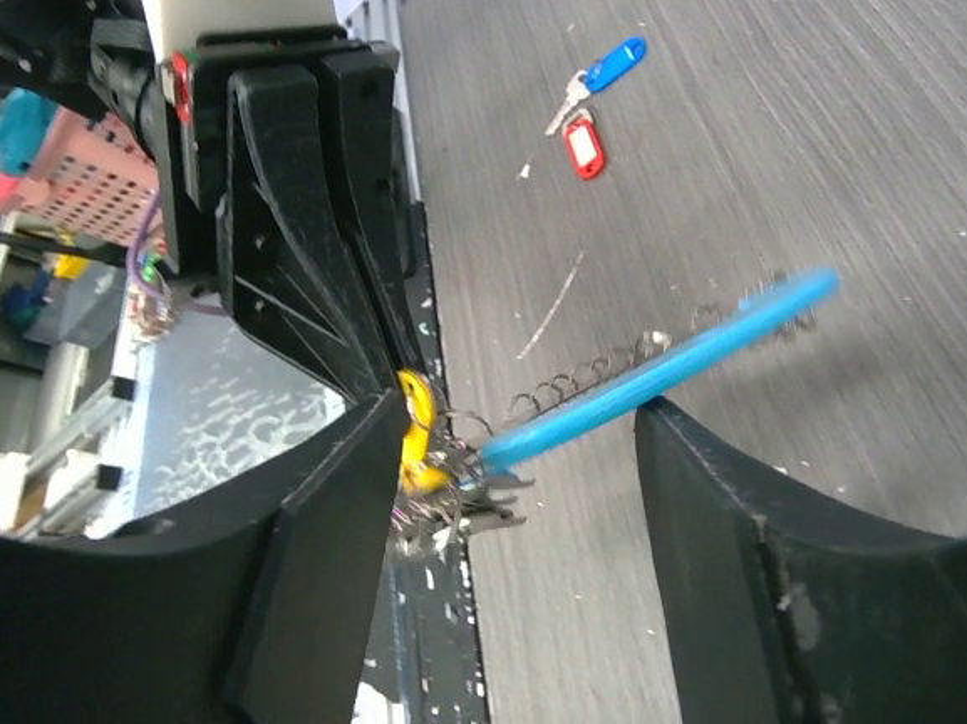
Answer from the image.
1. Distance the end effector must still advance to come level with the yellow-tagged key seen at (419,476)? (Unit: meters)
About 0.025 m
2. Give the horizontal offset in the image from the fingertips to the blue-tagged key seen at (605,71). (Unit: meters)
0.056 m right
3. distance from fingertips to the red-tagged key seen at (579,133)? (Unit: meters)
About 0.334 m
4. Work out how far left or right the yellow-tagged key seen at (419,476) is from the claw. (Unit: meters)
0.035 m left
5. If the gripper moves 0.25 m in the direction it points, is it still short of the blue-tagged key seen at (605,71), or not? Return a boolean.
True
